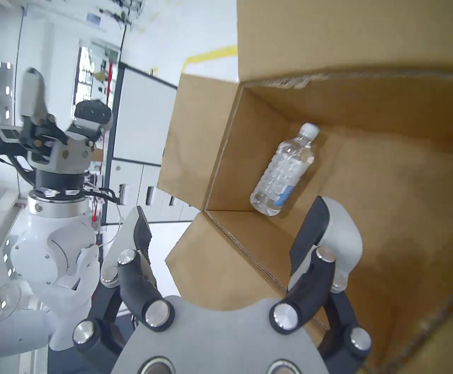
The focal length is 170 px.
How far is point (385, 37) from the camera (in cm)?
11.4
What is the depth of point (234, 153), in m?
0.313
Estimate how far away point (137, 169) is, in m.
0.780
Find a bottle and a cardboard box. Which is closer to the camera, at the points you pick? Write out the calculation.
Bottle: pixel (293, 157), depth ≈ 30.7 cm
Cardboard box: pixel (363, 70), depth ≈ 13.9 cm
Compare the depths: 13.9 < 30.7
Answer: cardboard box
